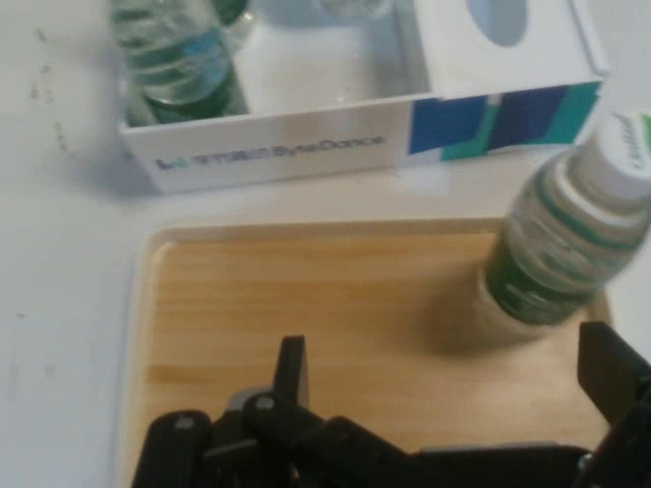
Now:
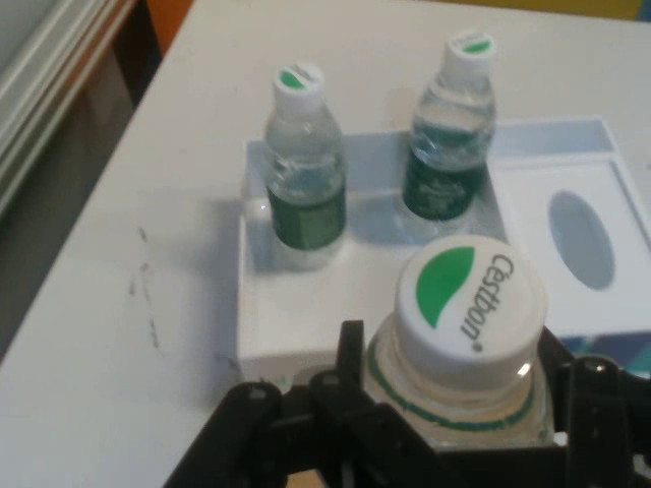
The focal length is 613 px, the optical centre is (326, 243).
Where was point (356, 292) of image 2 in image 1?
[270, 81]
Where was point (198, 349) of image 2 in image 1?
[107, 148]
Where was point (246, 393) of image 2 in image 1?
on the gripper
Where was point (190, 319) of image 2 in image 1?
[97, 119]
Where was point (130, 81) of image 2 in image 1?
out of view
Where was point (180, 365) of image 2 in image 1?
[89, 164]
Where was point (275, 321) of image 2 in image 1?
hidden
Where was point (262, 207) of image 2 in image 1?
out of view
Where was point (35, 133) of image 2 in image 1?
out of view
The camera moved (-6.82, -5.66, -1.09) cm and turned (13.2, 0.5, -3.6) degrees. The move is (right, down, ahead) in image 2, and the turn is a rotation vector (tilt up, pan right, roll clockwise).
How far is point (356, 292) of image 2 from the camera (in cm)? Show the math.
Same point in image 1: (270, 81)
Lens distortion: small
Without the rotation = (270, 81) rotated by (-13.2, -0.5, 3.6) degrees = (272, 222)
Parallax in x = 272 − 356 = -84 px
Pixels from centre = 272 − 326 = -54 px
Depth = (focal length × move right − pixels from centre × move ahead) ÷ parallax = (613 × (-6.82) − (-54) × (-1.09)) ÷ (-84) = (-4180.66 − 58.86) ÷ (-84) = -4239.52 ÷ (-84) = 50.5 cm
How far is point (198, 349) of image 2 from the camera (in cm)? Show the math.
Same point in image 1: (107, 148)
Lens distortion: small
Without the rotation = (107, 148) rotated by (-13.2, -0.5, 3.6) degrees = (105, 276)
Parallax in x = 105 − 198 = -93 px
Pixels from centre = 105 − 326 = -221 px
Depth = (focal length × move right − pixels from centre × move ahead) ÷ parallax = (613 × (-6.82) − (-221) × (-1.09)) ÷ (-93) = (-4180.66 − 240.89) ÷ (-93) = -4421.55 ÷ (-93) = 47.5 cm
